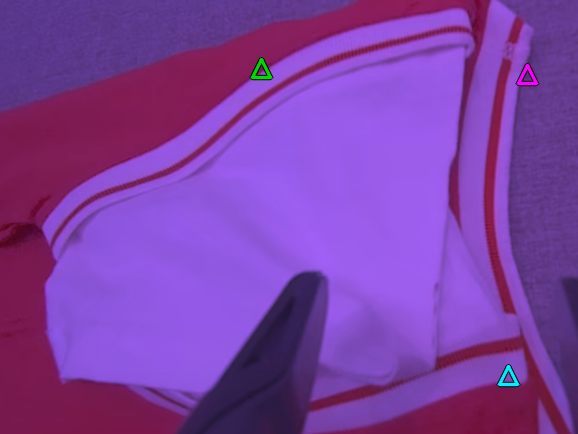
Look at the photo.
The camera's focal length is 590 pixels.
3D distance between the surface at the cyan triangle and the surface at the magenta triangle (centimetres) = 10
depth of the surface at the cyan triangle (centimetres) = 14
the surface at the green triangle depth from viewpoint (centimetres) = 20
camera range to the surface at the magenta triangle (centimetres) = 18
